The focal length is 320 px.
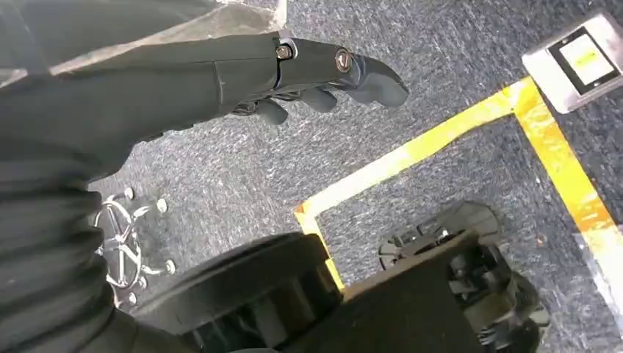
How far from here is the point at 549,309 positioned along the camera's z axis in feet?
1.705

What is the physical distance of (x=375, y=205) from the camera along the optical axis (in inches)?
26.26

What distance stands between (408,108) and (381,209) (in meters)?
0.212

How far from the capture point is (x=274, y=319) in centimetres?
13.2

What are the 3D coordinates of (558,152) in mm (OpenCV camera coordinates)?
(396, -42, 510)

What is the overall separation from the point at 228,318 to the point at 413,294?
9.4 cm

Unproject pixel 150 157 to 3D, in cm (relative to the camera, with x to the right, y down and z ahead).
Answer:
(-55.8, -7.1, 105.1)

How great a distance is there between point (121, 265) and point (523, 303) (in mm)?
1269

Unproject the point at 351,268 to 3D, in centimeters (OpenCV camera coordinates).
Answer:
(7.6, 19.9, 69.7)

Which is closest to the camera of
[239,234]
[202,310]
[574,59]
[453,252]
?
[202,310]

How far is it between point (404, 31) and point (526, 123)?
28.7 cm

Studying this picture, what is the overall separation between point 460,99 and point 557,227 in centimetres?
27.1

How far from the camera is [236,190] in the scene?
86.7 cm

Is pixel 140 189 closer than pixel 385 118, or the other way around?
pixel 385 118

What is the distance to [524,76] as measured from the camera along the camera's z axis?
1.741ft

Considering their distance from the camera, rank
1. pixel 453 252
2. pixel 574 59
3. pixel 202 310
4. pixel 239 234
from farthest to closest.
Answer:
pixel 239 234 > pixel 574 59 > pixel 453 252 > pixel 202 310

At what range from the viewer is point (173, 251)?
0.999 metres

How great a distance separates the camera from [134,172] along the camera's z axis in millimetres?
1098

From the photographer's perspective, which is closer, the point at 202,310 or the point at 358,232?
the point at 202,310

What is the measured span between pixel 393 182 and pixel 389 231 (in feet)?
0.331

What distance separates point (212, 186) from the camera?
913mm

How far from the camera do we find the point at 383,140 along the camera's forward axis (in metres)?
0.655

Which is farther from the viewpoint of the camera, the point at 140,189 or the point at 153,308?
the point at 140,189
